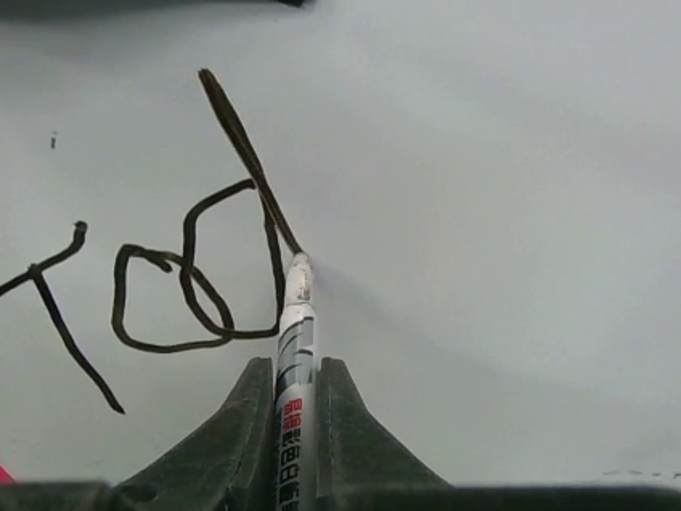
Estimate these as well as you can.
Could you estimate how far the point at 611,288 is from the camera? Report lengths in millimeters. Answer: 222 millimeters
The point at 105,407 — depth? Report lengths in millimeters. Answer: 211 millimeters
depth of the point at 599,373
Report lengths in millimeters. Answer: 240 millimeters
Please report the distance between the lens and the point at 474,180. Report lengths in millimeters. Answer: 193 millimeters
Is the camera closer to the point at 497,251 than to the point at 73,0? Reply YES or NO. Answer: NO
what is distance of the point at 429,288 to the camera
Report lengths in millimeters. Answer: 209 millimeters
